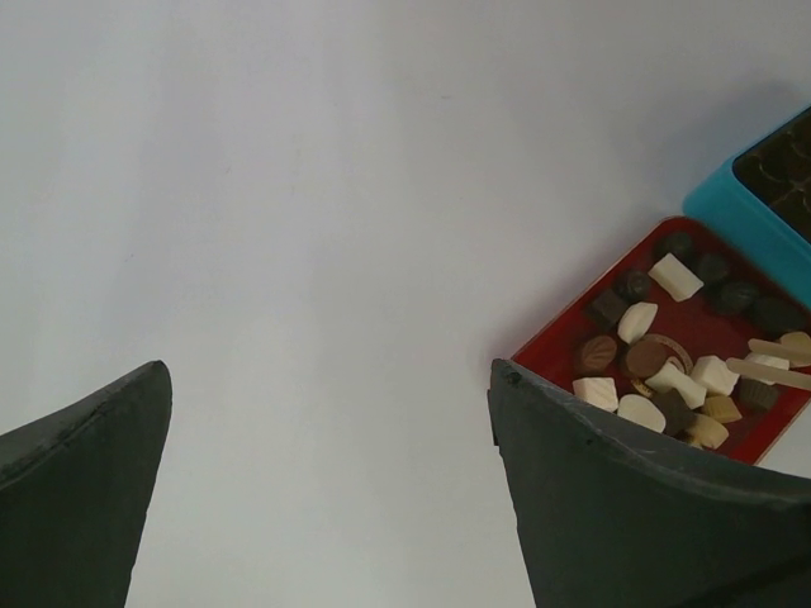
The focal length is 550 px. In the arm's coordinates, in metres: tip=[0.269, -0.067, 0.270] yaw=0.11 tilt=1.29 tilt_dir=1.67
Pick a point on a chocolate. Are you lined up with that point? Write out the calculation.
Chocolate: pixel (594, 355)
Going straight down, the gripper lands at: (323, 477)
Gap right in the picture: about 0.205 m
Gap up in the picture: about 0.086 m
Picture right, in the arm's axes = (cos(yaw), sin(yaw)) = (cos(0.11), sin(0.11)) = (0.994, 0.110)
Picture up, in the arm's axes = (-sin(yaw), cos(yaw)) = (-0.110, 0.994)
Move = gap right * picture right + gap up * picture up = 0.205 * (0.994, 0.110) + 0.086 * (-0.110, 0.994) = (0.194, 0.108) m
Goal = tip + move = (0.269, -0.067) + (0.194, 0.108) = (0.463, 0.041) m
Distance to move = sqrt(0.194^2 + 0.108^2) = 0.222 m
Lined up (within 0.02 m)? 0.222 >= 0.02, so no
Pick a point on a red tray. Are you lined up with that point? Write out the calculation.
Red tray: pixel (710, 335)
Going straight down, the gripper lands at: (323, 477)
Gap right in the picture: about 0.311 m
Gap up in the picture: about 0.109 m
Picture right, in the arm's axes = (cos(yaw), sin(yaw)) = (cos(0.11), sin(0.11)) = (0.994, 0.110)
Picture up, in the arm's axes = (-sin(yaw), cos(yaw)) = (-0.110, 0.994)
Move = gap right * picture right + gap up * picture up = 0.311 * (0.994, 0.110) + 0.109 * (-0.110, 0.994) = (0.297, 0.143) m
Goal = tip + move = (0.269, -0.067) + (0.297, 0.143) = (0.566, 0.076) m
Distance to move = sqrt(0.297^2 + 0.143^2) = 0.330 m
Lined up (within 0.02 m)? 0.330 >= 0.02, so no
